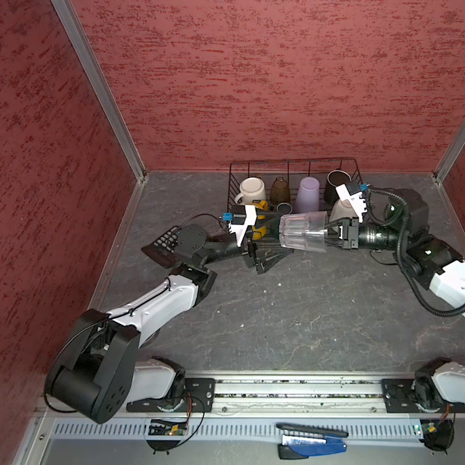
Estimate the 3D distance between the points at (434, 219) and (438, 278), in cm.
65.7
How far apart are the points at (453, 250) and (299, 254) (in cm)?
51.6
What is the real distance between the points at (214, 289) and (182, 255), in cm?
36.9
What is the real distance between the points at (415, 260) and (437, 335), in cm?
43.6
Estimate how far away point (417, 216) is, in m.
0.550
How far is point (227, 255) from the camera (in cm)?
67.1
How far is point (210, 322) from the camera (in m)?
0.868
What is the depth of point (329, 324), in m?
0.870
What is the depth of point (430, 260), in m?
0.544
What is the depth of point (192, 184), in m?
1.203
